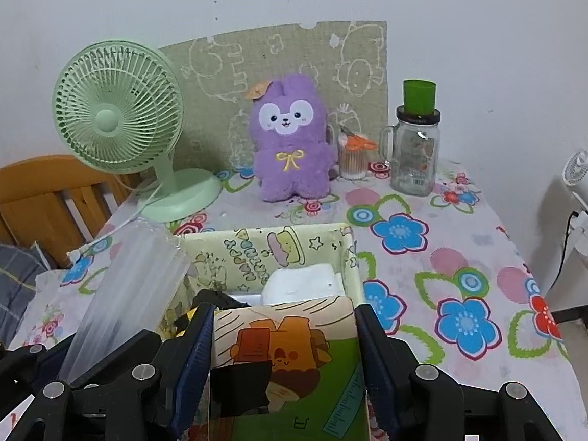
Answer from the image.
Any idea how wide the purple plush toy is?
Approx. 4.8 in.
How far apart are the green lid at (x=419, y=93) and the green desk fan at (x=118, y=97) in real space, point to point?
Approx. 16.8 in.
